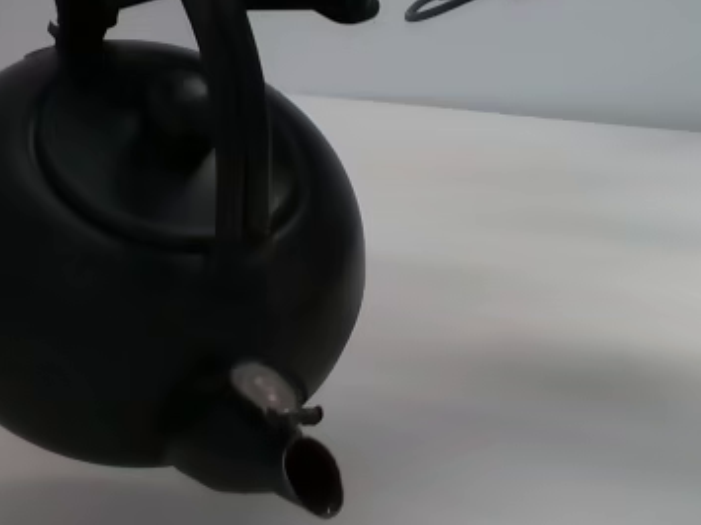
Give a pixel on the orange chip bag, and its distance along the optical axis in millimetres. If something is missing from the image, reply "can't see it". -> can't see it
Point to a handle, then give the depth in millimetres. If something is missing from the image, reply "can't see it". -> x=226, y=66, 273 millimetres
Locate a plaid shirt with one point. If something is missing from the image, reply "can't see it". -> can't see it
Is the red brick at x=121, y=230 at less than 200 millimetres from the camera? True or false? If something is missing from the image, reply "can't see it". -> can't see it
